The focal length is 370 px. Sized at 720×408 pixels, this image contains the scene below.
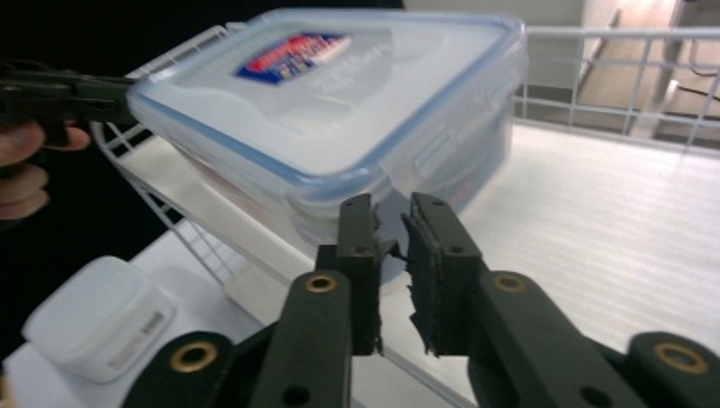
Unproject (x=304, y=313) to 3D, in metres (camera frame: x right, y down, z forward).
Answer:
(-0.009, 0.018, 0.060)

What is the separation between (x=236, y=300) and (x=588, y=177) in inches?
14.43

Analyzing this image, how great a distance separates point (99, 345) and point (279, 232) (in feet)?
1.045

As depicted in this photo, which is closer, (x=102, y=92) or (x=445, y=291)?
(x=445, y=291)

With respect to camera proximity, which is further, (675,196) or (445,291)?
(675,196)

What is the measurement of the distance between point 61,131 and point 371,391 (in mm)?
304

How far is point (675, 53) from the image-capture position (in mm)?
1234

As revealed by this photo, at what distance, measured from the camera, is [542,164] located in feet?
0.606

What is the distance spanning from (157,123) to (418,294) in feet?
0.581

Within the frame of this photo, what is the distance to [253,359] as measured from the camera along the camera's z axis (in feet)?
0.203

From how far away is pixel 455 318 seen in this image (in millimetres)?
78

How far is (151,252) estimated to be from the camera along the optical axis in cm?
54.0

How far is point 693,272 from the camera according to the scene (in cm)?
13.0

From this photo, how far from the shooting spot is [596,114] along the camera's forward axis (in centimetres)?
146.1

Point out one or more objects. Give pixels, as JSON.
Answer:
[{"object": "box", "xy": [340, 109]}]

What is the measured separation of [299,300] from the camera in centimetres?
6.4

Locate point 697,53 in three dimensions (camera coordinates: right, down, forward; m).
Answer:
(1.316, -0.584, 1.432)

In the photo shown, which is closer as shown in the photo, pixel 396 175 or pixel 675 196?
pixel 396 175
